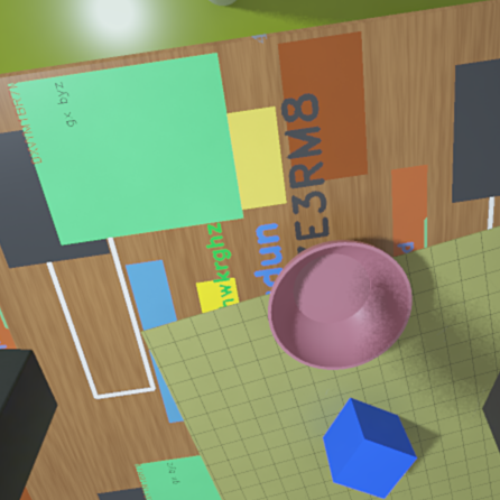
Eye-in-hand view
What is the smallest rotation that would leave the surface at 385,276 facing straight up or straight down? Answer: ~51°.
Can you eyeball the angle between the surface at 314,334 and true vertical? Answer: ~42°.
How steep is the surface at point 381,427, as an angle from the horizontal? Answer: ~90°.
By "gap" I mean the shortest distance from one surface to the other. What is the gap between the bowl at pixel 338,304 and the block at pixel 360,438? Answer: ~5.3 cm.
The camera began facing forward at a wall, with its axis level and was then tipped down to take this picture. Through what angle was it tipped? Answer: ~68°.
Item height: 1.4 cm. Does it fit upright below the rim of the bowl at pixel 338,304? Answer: Yes.
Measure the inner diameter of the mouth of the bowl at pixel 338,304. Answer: ~8.1 cm.
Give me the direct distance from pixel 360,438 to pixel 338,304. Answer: ~9.2 cm.
